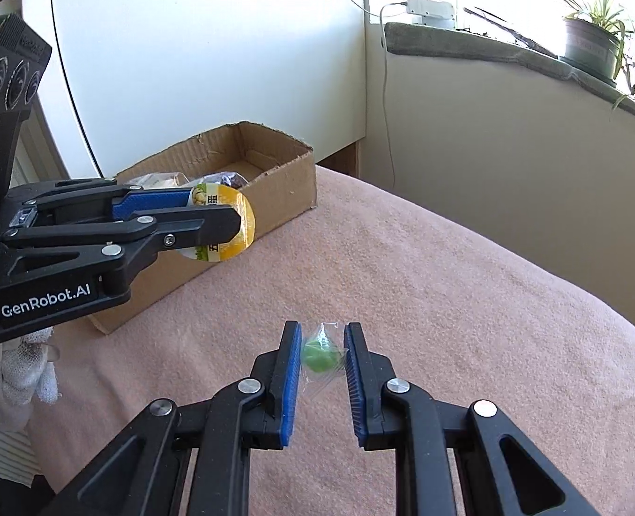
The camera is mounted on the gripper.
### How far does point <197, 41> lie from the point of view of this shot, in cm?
about 29.9 cm

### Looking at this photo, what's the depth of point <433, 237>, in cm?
about 25.2 cm

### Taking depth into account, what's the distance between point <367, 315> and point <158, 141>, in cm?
about 36.2 cm

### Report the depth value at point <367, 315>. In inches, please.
about 7.9 in

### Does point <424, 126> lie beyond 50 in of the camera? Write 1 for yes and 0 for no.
0

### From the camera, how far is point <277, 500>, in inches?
about 4.6 in

